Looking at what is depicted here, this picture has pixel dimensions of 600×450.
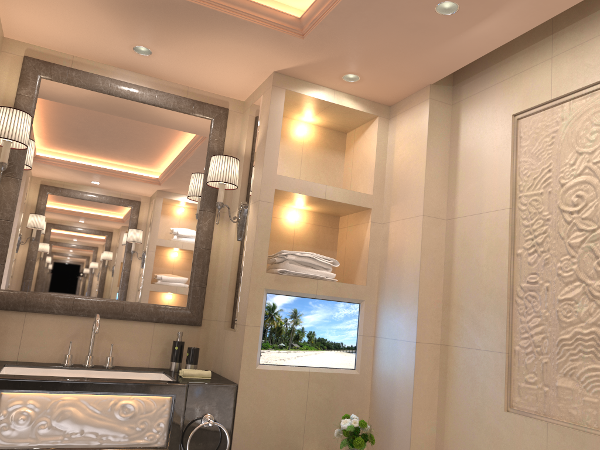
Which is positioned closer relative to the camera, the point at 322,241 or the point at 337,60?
the point at 337,60

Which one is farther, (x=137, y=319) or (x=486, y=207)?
(x=137, y=319)

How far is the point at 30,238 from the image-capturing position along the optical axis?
2.65 meters

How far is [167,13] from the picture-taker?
2359 mm

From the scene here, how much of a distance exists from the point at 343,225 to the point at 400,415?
3.87ft

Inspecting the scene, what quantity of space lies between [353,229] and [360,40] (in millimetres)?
1147

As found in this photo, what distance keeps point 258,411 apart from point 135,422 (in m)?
0.59

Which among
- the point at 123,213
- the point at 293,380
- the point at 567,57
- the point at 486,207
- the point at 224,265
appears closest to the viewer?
the point at 567,57

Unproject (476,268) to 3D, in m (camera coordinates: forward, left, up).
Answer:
(2.47, -0.84, -0.20)

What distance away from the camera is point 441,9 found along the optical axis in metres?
2.13

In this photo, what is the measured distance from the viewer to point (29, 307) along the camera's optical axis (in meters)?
2.59

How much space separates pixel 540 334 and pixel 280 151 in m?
1.78

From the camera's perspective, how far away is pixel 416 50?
2466 mm

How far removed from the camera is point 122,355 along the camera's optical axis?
2787 mm

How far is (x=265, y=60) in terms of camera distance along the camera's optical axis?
2708 millimetres

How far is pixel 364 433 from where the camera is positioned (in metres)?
2.45

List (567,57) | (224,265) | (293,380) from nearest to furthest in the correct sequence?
(567,57) → (293,380) → (224,265)

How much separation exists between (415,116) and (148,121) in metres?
1.51

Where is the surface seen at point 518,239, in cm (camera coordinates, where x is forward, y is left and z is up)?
(230, -97, -7)

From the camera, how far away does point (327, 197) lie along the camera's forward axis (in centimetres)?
287

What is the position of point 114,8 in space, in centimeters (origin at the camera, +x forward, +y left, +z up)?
(236, 84, 98)

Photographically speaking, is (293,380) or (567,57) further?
(293,380)

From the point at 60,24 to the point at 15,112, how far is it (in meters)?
0.50
